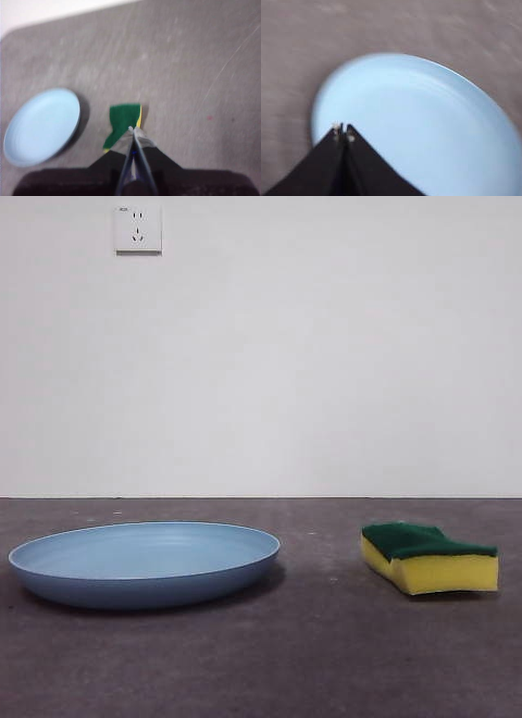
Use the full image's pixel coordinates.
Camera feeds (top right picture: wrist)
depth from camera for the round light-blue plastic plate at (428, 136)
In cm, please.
Around 40.4 centimetres.
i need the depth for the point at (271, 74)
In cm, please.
Around 38.8 centimetres.
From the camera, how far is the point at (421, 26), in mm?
Around 517 millimetres.
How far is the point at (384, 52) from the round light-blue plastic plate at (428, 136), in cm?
Around 11.3 centimetres.
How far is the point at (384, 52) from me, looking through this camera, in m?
Around 0.463 metres.
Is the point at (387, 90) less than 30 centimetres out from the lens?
No.
